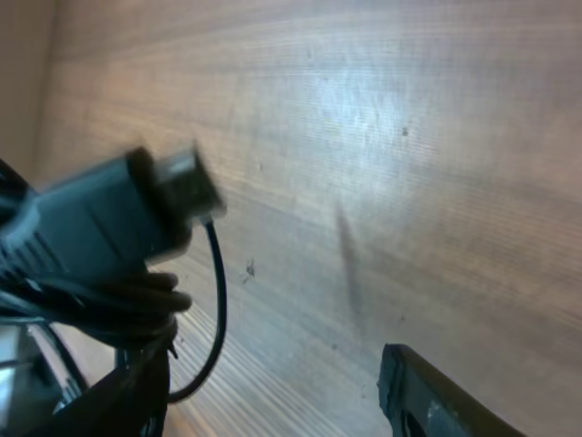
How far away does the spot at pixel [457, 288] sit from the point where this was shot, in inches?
roughly 8.7 in

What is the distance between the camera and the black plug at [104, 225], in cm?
roughly 11.1 cm

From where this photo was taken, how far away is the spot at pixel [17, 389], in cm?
roughly 221.3 cm

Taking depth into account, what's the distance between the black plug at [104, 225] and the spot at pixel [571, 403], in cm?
roughly 21.5 cm

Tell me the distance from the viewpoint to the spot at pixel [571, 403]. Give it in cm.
roughly 18.5 cm

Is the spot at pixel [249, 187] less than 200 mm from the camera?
nope

